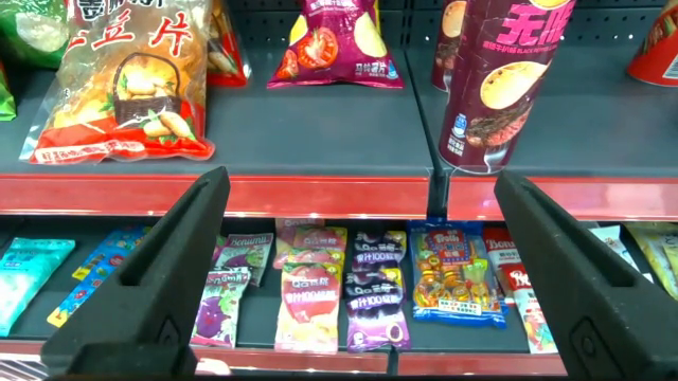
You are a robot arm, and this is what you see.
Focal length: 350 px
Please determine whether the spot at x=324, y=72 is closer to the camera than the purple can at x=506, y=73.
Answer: no
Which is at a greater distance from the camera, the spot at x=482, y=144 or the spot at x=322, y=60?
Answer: the spot at x=322, y=60
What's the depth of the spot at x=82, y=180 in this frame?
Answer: approximately 32.7 cm
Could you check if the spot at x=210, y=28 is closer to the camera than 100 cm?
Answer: yes
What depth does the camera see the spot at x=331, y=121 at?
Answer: approximately 37.3 cm
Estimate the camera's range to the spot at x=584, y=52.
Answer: approximately 48.3 cm
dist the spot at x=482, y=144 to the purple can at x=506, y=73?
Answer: approximately 6.1 cm
